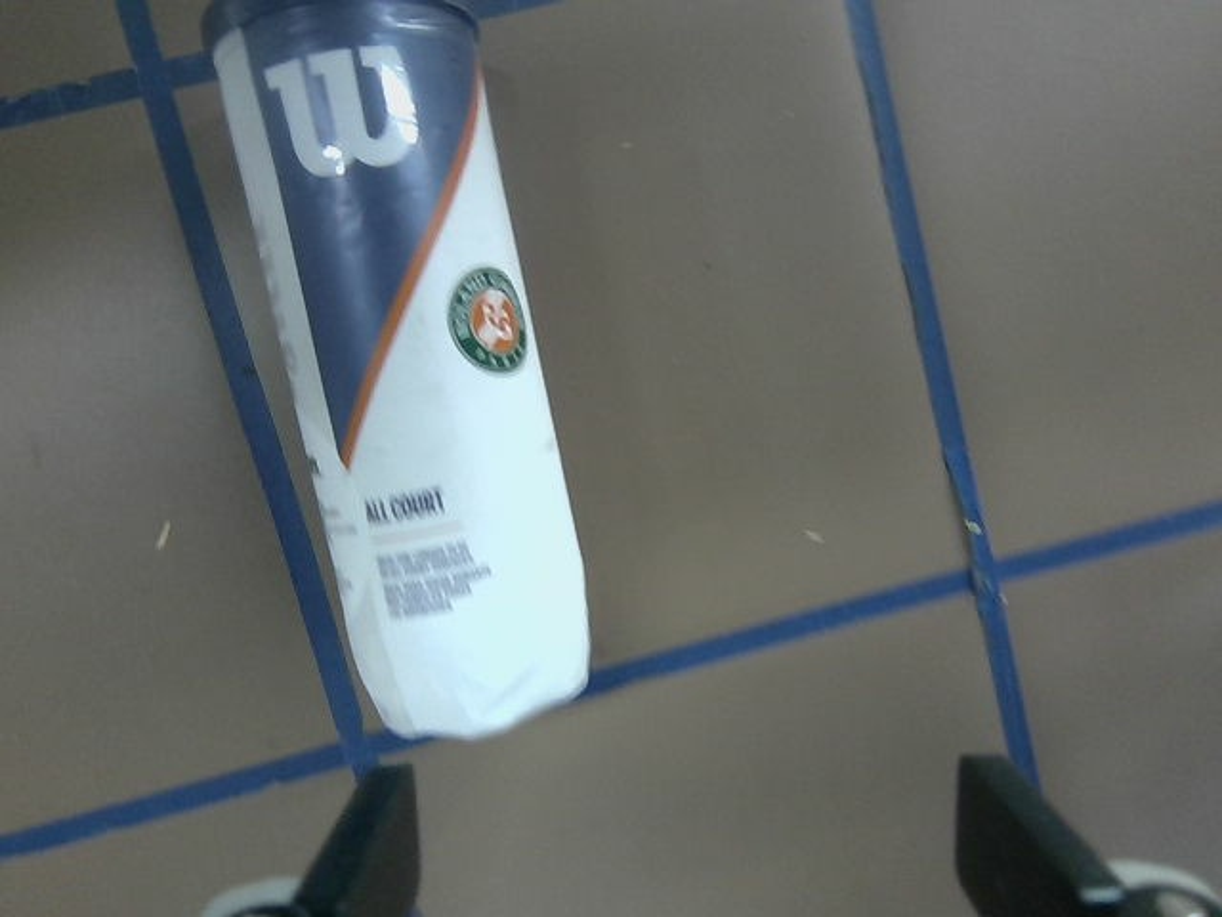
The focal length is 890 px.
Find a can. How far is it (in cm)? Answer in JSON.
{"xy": [411, 421], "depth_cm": 23.5}
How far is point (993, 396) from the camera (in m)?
0.33
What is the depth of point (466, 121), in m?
0.24
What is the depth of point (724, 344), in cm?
31.4
